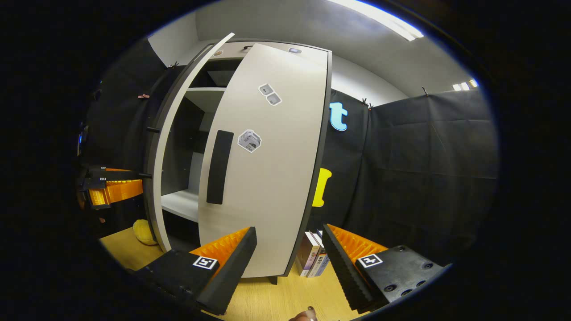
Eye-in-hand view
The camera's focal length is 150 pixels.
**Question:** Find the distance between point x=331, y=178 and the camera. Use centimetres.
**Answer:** ~108.7 cm

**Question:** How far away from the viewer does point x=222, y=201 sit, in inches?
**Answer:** ~11.5 in

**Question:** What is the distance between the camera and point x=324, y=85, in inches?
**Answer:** ~13.8 in

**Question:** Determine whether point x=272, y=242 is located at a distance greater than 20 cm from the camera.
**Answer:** yes

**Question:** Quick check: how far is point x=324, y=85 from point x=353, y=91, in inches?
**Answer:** ~53.9 in

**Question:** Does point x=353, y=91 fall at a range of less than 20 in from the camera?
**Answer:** no

